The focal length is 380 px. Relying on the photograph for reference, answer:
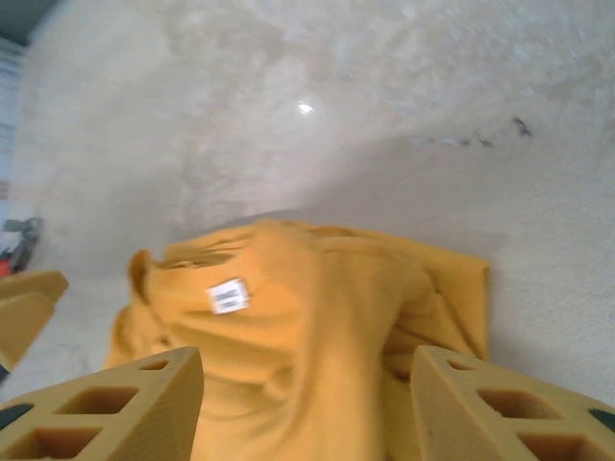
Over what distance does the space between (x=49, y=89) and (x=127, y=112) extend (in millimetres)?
260

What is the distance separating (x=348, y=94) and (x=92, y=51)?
405 millimetres

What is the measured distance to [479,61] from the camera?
0.595 feet

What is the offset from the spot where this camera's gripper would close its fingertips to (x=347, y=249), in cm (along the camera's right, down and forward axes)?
(1.4, -2.7, 3.8)

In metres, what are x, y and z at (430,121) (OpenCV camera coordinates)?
(0.065, -0.055, 0.194)

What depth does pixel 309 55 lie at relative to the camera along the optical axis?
248 millimetres

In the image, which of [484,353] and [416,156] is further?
[416,156]

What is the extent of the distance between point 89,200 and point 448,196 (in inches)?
15.89

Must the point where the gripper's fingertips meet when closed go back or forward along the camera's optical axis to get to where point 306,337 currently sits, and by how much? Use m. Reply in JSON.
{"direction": "forward", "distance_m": 0.034}

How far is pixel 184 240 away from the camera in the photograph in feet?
1.029

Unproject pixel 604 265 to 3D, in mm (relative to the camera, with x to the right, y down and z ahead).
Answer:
(116, 15, 146)

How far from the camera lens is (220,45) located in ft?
1.012

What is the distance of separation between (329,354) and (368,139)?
0.133 m

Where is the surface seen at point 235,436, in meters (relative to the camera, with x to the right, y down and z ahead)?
(-0.031, 0.093, 0.168)

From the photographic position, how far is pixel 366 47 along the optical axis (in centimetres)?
22.2

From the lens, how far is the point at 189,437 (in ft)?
0.286

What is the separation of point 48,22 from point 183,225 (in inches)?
20.17

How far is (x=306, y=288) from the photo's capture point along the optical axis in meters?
0.132

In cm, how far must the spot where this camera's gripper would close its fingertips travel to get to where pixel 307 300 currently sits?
3.6

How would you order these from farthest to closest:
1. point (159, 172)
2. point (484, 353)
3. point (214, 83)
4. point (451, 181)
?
point (159, 172), point (214, 83), point (451, 181), point (484, 353)

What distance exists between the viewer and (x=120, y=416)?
0.062m

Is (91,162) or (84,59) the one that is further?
(84,59)

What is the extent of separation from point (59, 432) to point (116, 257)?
355 mm

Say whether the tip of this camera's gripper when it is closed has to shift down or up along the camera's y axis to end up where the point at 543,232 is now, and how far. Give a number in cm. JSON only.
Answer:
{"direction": "up", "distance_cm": 3.2}

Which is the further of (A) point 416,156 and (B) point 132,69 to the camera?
(B) point 132,69

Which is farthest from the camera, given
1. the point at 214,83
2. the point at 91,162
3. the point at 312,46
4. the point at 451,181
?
the point at 91,162

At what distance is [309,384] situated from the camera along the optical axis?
129 millimetres
